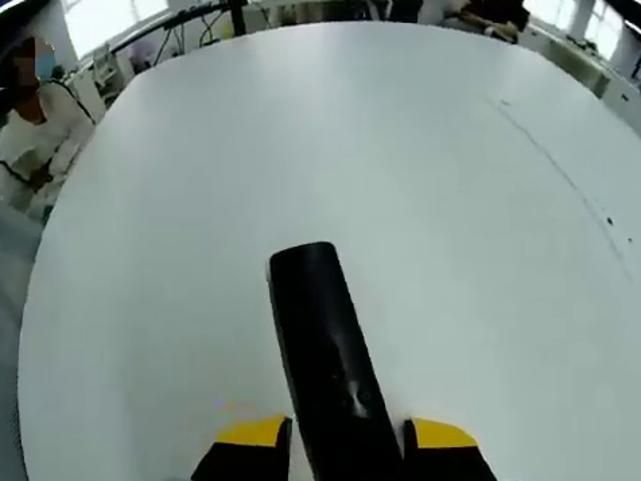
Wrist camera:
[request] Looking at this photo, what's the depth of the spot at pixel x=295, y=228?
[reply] 181 mm
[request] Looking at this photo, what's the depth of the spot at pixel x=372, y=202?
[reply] 190 mm
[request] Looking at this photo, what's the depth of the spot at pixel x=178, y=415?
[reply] 118 mm
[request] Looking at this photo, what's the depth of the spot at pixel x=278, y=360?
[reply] 135 mm
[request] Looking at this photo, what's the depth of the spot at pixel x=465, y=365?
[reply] 124 mm
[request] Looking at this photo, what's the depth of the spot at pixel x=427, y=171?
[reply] 207 mm
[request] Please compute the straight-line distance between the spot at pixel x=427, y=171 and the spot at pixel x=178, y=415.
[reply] 235 mm
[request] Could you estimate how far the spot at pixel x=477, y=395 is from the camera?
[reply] 114 mm
